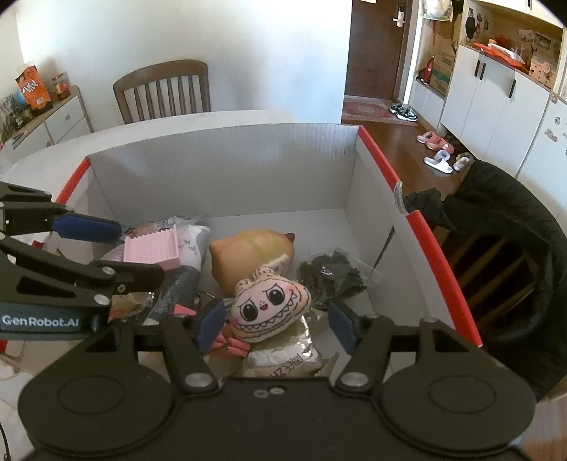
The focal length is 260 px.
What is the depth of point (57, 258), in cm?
8.6
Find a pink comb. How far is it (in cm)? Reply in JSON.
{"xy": [156, 247], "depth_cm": 17.9}
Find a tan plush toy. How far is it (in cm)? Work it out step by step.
Pixel: (235, 256)
Edges: (211, 274), (281, 233)
Span in pixels = sqrt((281 - 211)**2 + (274 - 233)**2) = 81 px
Real span ~ 6.8 cm
Distance from the camera = focal length * real span / span in pixels = 260 * 6.8 / 81 = 21.8 cm
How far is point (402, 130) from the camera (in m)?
2.084
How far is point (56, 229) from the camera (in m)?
0.126
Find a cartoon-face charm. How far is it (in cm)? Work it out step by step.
Pixel: (268, 303)
Edges: (232, 328), (292, 281)
Span in pixels = sqrt((292 - 232)**2 + (328 - 281)**2) = 76 px
Real span ~ 4.8 cm
Distance from the camera = focal length * real span / span in pixels = 260 * 4.8 / 76 = 16.4 cm
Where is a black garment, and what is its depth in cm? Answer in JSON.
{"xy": [491, 204], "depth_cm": 34.4}
